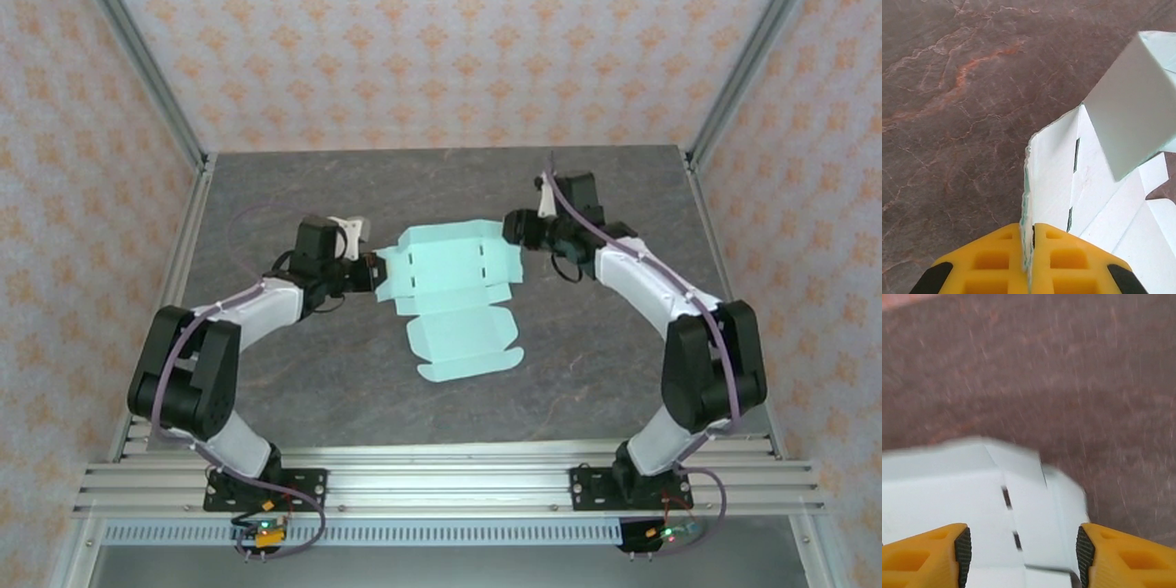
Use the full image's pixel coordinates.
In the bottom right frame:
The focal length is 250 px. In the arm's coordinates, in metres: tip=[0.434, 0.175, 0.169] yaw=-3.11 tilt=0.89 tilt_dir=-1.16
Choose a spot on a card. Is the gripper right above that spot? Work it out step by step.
Card: pixel (945, 494)
Going straight down, the gripper lands at: (1091, 532)
Error right in the image ≈ -0.111 m
Error up in the image ≈ 0.032 m
Image right, in the arm's axes = (cos(yaw), sin(yaw)) = (cos(-3.11), sin(-3.11)) = (-1.000, -0.032)
Image up, in the arm's axes = (-sin(yaw), cos(yaw)) = (0.032, -1.000)
Move = error right × image right + error up × image up = -0.111 × (-1.000, -0.032) + 0.032 × (0.032, -1.000) = (0.112, -0.028) m
Goal = tip + move = (0.434, 0.175) + (0.112, -0.028) = (0.546, 0.147) m
Length of the move = √(0.112² + (-0.028)²) = 0.115 m
Lined up (within 0.02 m)? 0.115 ≥ 0.02, so no
